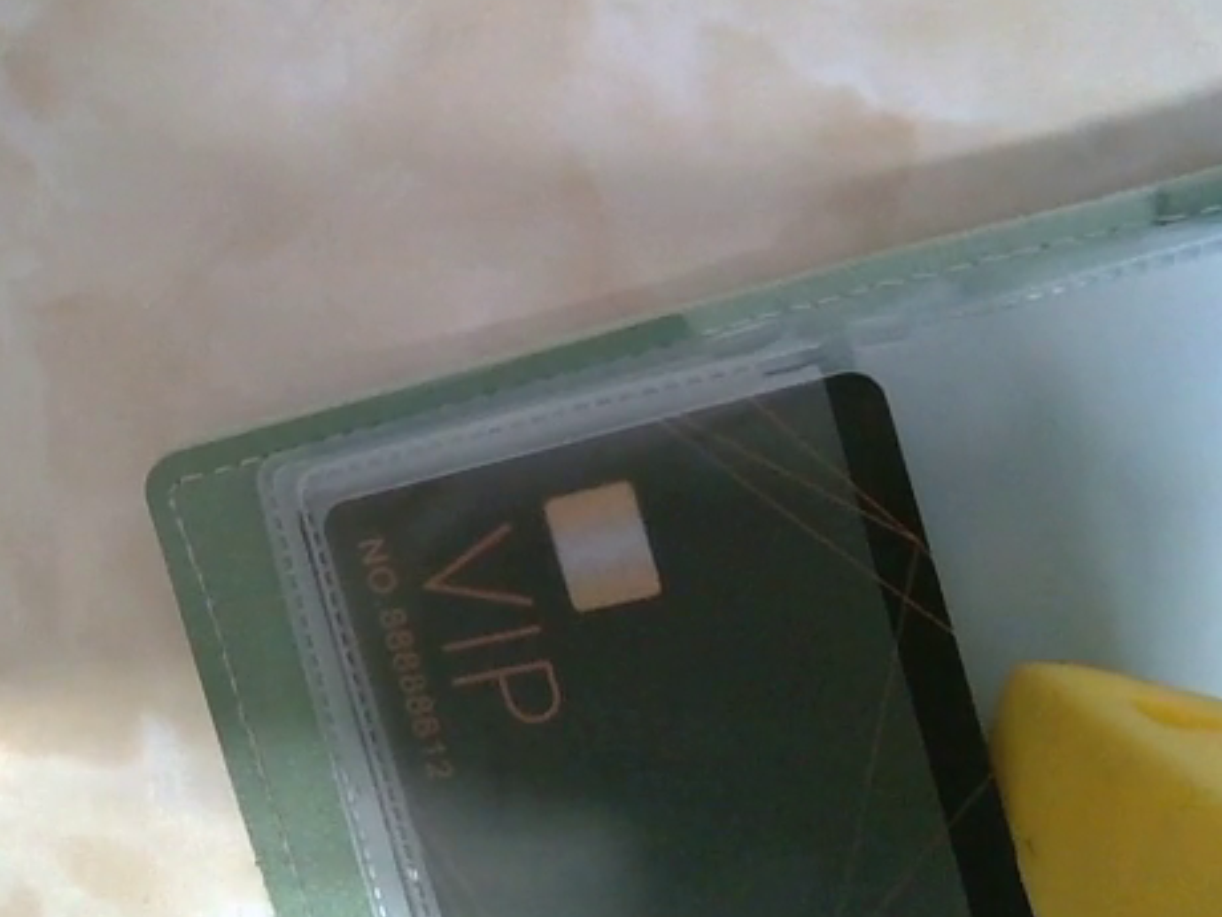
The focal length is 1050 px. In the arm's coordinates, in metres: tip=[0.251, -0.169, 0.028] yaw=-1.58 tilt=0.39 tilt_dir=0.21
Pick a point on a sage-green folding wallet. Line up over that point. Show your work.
Sage-green folding wallet: at (604, 644)
Where the gripper would land: (477, 671)
Offset right in the picture ~ 0.012 m
Offset up in the picture ~ 0.004 m
Picture right, in the arm's axes = (cos(yaw), sin(yaw)) = (cos(-1.58), sin(-1.58)) = (-0.009, -1.000)
Picture up, in the arm's axes = (-sin(yaw), cos(yaw)) = (1.000, -0.009)
Move = offset right * picture right + offset up * picture up = 0.012 * (-0.009, -1.000) + 0.004 * (1.000, -0.009) = (0.004, -0.012) m
Goal = tip + move = (0.251, -0.169) + (0.004, -0.012) = (0.255, -0.181) m
Length of the move = sqrt(0.004**2 + (-0.012)**2) = 0.013 m
Lined up before the move (within 0.02 m)? 0.013 < 0.02, so yes
